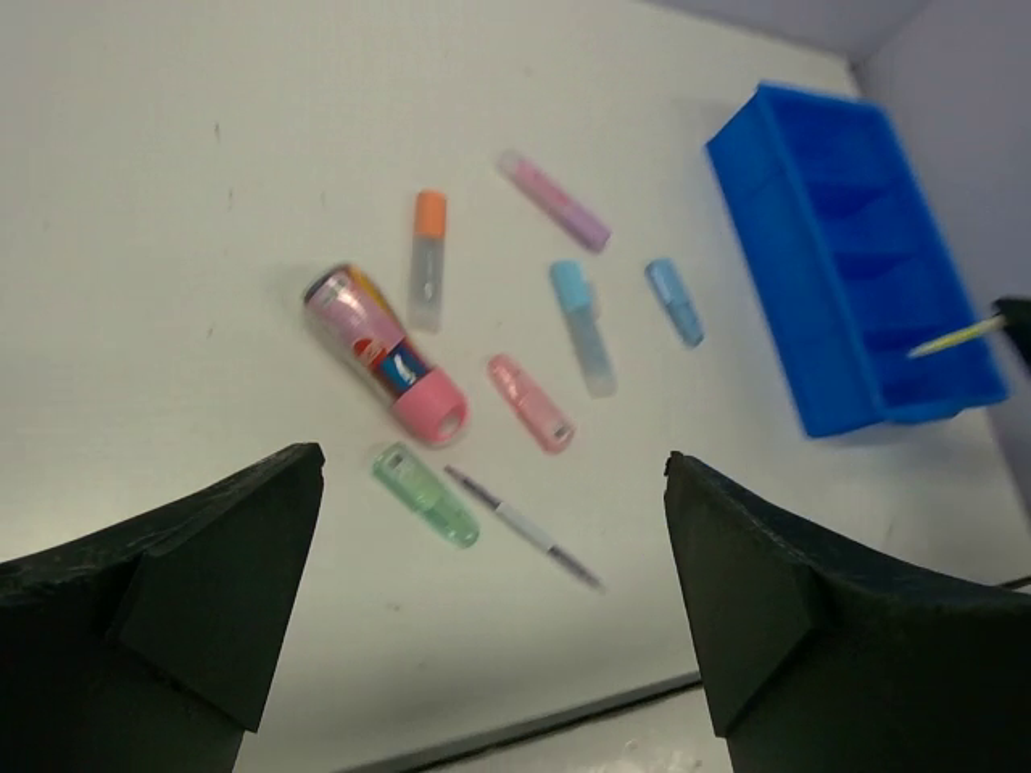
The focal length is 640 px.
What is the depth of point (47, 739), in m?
0.07
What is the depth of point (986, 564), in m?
0.64
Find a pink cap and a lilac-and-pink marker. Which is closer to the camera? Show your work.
Pink cap: pixel (430, 409), depth ~ 40.9 cm
Lilac-and-pink marker: pixel (532, 181), depth ~ 54.3 cm
Depths: 40.9 < 54.3
Closer to the camera: pink cap
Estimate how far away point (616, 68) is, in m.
0.66
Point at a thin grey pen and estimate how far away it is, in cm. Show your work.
Pixel: (521, 524)
Edge pixels: (445, 465), (604, 589)
Apparent size = sqrt((604 - 445)**2 + (589 - 465)**2) = 202 px
Real size ~ 14.6 cm
Depth = focal length * real size / apparent size = 640 * 14.6 / 202 = 46.3 cm
